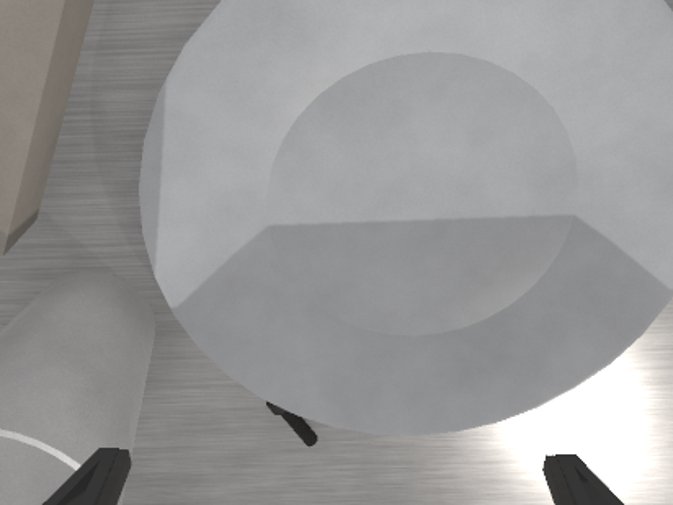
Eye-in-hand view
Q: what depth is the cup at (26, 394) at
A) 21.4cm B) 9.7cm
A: A)
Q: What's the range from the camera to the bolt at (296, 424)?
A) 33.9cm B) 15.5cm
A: A)
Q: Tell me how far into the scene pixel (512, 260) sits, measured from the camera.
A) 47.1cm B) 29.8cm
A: B)
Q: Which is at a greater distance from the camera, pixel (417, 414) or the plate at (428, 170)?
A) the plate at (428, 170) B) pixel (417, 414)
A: B)
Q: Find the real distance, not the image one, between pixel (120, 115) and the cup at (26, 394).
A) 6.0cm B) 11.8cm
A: B)
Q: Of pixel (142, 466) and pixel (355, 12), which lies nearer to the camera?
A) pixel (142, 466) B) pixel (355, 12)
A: B)
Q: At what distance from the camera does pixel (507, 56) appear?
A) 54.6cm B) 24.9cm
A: B)
